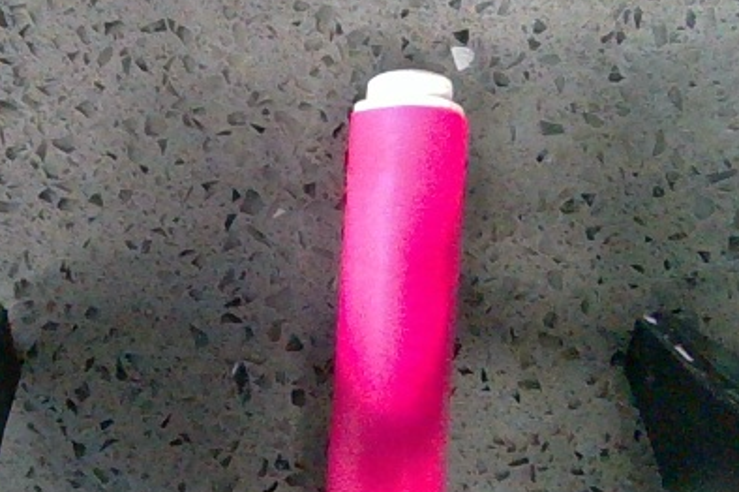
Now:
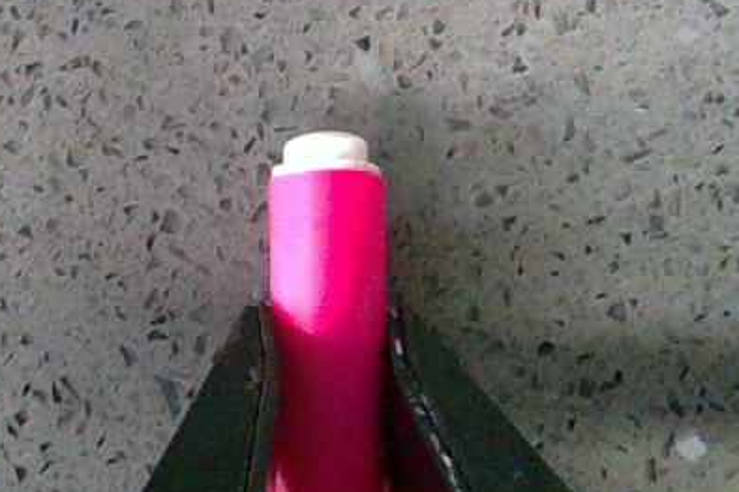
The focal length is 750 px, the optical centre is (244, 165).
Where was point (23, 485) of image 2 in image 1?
[81, 461]
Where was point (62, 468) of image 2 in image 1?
[123, 447]
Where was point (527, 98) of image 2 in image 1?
[621, 108]
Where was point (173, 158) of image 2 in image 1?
[258, 136]
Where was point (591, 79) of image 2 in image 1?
[685, 95]
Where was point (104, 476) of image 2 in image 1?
[166, 457]
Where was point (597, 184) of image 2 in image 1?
[683, 201]
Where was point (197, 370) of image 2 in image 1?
[270, 357]
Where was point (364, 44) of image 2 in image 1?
[463, 36]
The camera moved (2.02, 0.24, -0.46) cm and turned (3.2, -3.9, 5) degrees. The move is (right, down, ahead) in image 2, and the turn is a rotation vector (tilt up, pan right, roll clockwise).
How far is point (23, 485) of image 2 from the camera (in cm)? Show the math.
Same point in image 1: (81, 461)
Lens distortion: small
Without the rotation = (81, 461) rotated by (-3.2, 3.9, -5) degrees = (159, 518)
Shift in x = 159 - 23 = 136 px
Pixels from centre = 159 - 244 = -85 px
Depth = (focal length * move right - pixels from centre * move ahead) / shift = (750 * 2.02 - (-85) * (-0.46)) / 136 = (1515 - 39.1) / 136 = 1475.9 / 136 = 10.9 cm
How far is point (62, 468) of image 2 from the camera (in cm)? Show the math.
Same point in image 1: (123, 447)
Lens distortion: small
Without the rotation = (123, 447) rotated by (-3.2, 3.9, -5) degrees = (200, 501)
Shift in x = 200 - 62 = 138 px
Pixels from centre = 200 - 244 = -44 px
Depth = (focal length * move right - pixels from centre * move ahead) / shift = (750 * 2.02 - (-44) * (-0.46)) / 138 = (1515 - 20.24) / 138 = 1494.76 / 138 = 10.8 cm
